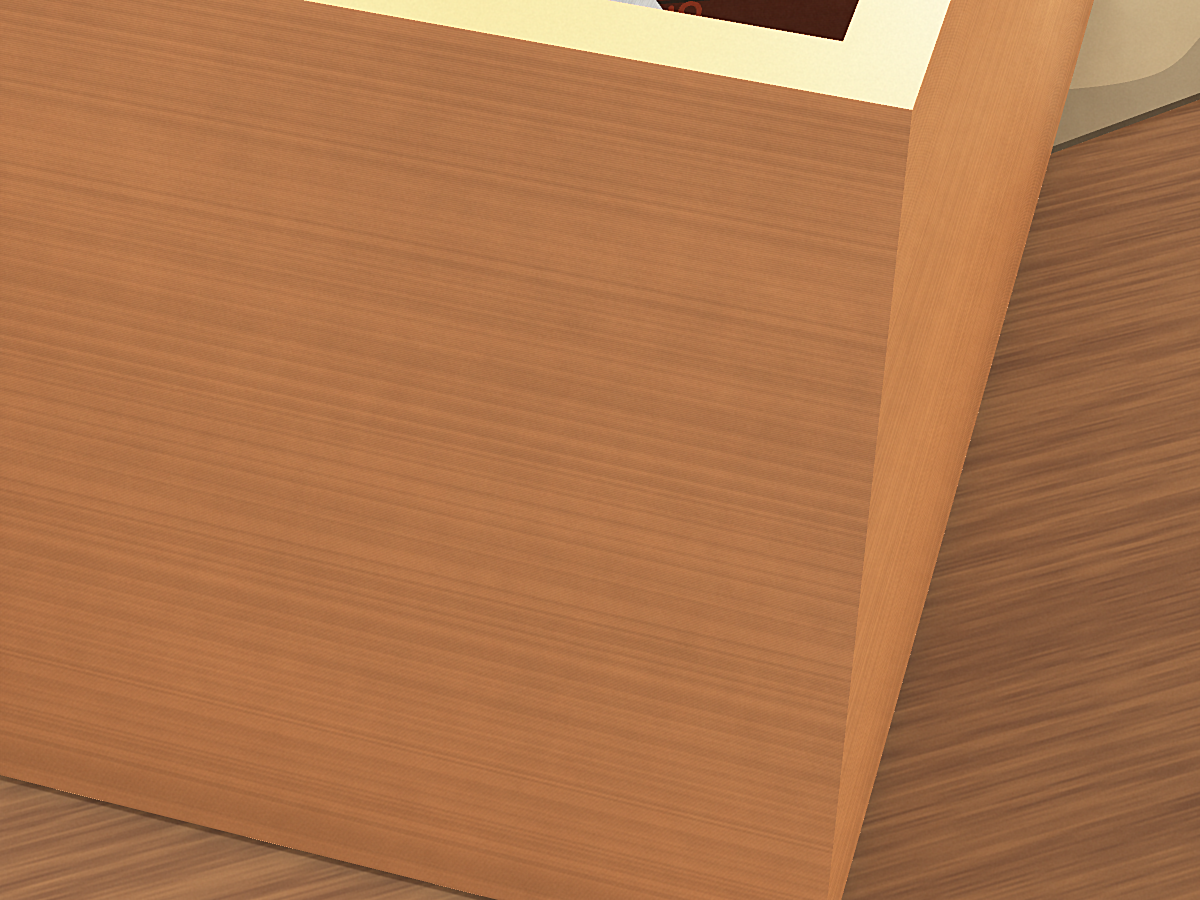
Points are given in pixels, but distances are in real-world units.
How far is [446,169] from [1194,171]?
1.188 feet

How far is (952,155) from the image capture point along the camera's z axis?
0.441 meters

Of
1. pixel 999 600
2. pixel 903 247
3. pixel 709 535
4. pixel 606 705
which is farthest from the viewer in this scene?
pixel 999 600

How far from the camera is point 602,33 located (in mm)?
382

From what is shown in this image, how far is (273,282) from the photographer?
0.431 metres

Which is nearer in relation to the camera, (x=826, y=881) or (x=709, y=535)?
(x=709, y=535)

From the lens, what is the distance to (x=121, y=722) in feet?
1.752

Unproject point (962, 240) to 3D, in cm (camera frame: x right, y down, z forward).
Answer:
(6.9, -4.0, 49.5)

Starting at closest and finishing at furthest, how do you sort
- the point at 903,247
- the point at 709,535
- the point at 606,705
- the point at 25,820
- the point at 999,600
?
the point at 903,247 < the point at 709,535 < the point at 606,705 < the point at 25,820 < the point at 999,600

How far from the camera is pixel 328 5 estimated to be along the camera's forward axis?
387mm

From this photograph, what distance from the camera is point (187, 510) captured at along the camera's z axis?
48.0cm

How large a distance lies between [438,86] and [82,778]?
0.221 metres

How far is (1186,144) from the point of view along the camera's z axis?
720 mm

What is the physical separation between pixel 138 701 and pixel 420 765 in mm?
61

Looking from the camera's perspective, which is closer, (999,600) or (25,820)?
(25,820)

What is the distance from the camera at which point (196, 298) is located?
44.0cm

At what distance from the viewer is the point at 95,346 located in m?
0.456

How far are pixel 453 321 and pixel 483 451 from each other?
29mm

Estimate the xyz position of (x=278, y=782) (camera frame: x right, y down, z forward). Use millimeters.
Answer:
(-66, 68, 533)

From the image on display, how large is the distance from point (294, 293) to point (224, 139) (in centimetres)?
3.2

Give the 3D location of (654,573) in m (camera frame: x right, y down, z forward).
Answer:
(0.010, 0.022, 0.454)

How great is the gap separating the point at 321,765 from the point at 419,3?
7.51 inches
